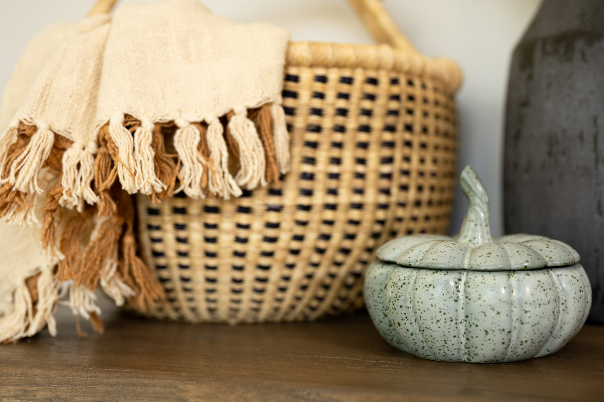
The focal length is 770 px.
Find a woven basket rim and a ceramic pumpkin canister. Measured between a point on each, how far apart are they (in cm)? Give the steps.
Woven basket rim: pixel (374, 60), depth ~ 54.3 cm
Ceramic pumpkin canister: pixel (477, 291), depth ~ 43.7 cm
Gap in the image plane ~ 15.9 cm
Depth gap = 54.3 - 43.7 = 10.6 cm
Straight-line distance = sqrt(gap in the image plane**2 + depth gap**2) = sqrt(15.9**2 + 10.6**2) = 19.1 cm
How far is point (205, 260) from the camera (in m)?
0.552
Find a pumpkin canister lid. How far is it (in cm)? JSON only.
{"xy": [477, 242], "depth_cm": 47.4}
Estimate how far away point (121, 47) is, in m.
0.504
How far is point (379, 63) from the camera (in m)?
0.546
